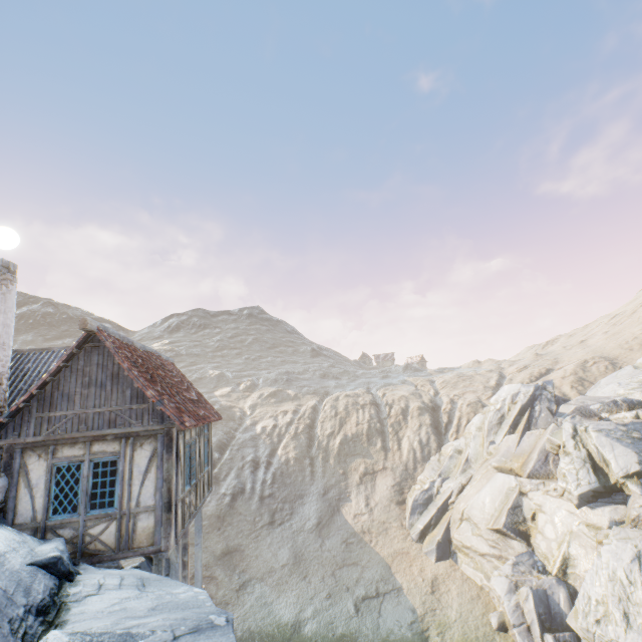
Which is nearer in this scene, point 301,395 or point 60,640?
point 60,640

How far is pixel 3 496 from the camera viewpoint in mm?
7941

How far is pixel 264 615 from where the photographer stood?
19875 mm

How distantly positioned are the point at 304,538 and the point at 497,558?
14.3 metres

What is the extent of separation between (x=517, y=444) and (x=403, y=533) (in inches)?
447

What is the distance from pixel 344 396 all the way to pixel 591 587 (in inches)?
1472

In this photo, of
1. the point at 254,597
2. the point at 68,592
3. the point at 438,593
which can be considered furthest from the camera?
the point at 254,597

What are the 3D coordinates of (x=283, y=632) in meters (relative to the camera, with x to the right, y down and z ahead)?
(-2.18, 18.03, 18.58)

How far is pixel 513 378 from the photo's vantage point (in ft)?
153

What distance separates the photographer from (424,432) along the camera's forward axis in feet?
123

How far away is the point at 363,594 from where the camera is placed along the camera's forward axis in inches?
811

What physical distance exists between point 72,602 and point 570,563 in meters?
22.4

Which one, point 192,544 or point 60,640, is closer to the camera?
point 60,640

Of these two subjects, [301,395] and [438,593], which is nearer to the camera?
[438,593]

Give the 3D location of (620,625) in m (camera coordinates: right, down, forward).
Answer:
(12.16, 12.37, 13.04)

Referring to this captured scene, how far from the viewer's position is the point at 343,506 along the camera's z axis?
29.9m

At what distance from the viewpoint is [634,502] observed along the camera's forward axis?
653 inches

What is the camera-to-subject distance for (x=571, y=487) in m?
19.1

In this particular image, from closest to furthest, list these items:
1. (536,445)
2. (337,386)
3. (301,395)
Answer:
(536,445) → (301,395) → (337,386)

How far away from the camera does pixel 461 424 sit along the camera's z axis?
37.0 m

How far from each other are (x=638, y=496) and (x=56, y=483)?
25.3m

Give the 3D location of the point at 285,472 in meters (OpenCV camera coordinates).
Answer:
(-3.80, 16.22, 34.25)

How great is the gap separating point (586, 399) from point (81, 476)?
3079cm
